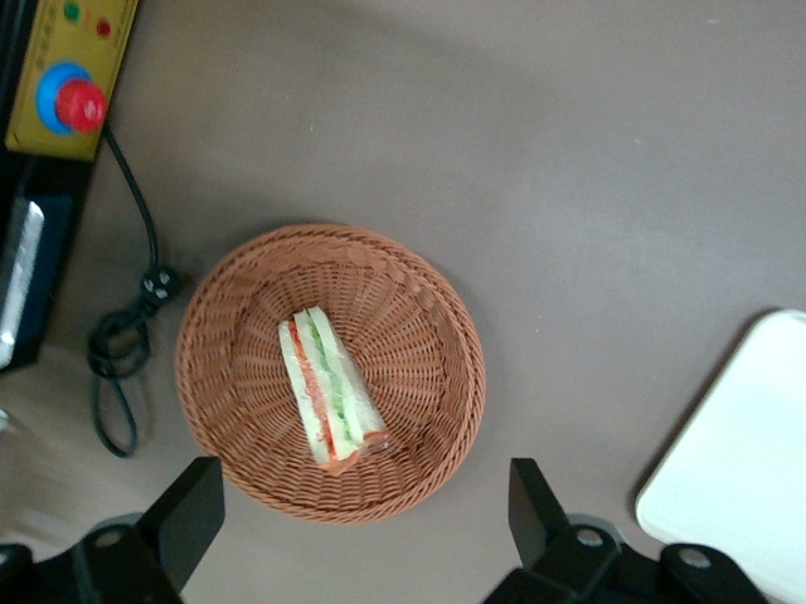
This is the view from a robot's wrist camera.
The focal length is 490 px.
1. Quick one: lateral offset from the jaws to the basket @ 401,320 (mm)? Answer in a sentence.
The lateral move that lines the hand up with the basket @ 401,320 is 9 millimeters right.
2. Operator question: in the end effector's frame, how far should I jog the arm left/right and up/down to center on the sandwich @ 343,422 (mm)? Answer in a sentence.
To center the sandwich @ 343,422 on the tool axis, the gripper moves 38 millimeters left and 77 millimeters down.
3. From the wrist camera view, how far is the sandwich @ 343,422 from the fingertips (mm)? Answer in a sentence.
The gap between the jaw tips and the sandwich @ 343,422 is about 238 millimeters.
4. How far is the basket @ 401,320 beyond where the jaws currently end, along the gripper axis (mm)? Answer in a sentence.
In the pointing direction, the distance still to close between the jaws and the basket @ 401,320 is 312 millimeters.
